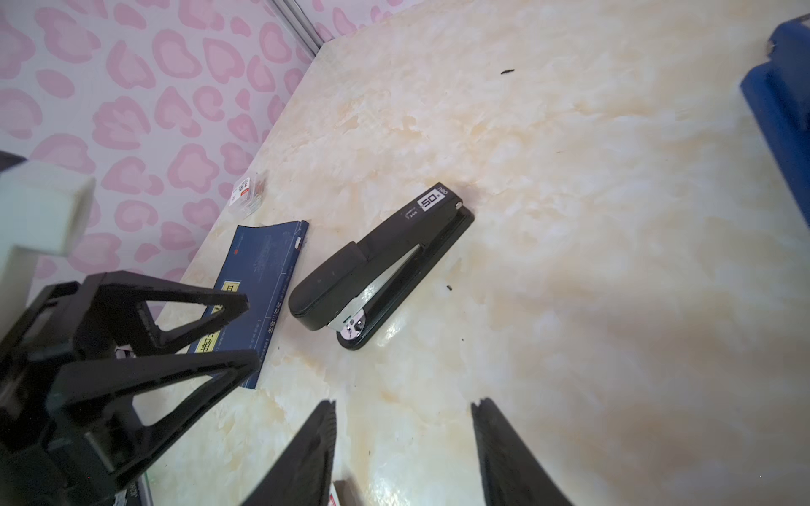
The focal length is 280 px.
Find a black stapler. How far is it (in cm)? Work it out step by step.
Location: (350, 294)
Edge pixels: (318, 329), (446, 186)
Span in pixels = √((446 − 318)² + (329 − 186)²) = 192 px
Actual span ≈ 13.8 cm
Depth = focal length × actual span / span in pixels = 280 × 13.8 / 192 = 20.1 cm
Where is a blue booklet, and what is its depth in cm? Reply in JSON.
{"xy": [265, 248], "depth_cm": 37.3}
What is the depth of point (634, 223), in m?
0.170
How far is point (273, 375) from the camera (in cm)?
28.5
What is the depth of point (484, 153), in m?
0.253
